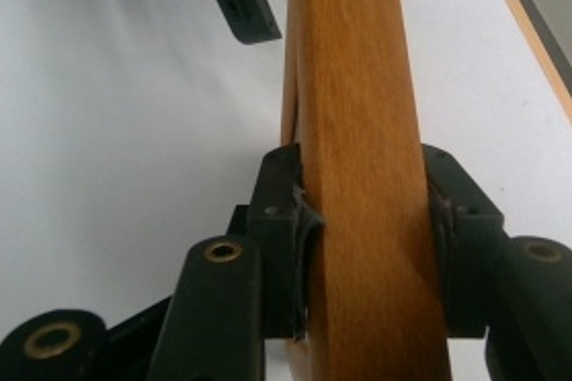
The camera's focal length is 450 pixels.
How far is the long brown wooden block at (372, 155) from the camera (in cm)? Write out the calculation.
Actual size ≈ 2.3 cm
Endpoints: (305, 164), (421, 149)
Size in pixels = √((421 − 305)² + (164 − 149)²) = 117 px
Depth = focal length × actual size / size in pixels = 450 × 2.3 / 117 = 8.8 cm
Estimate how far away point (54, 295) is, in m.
0.190
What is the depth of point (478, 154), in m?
0.343
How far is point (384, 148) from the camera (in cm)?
8.5
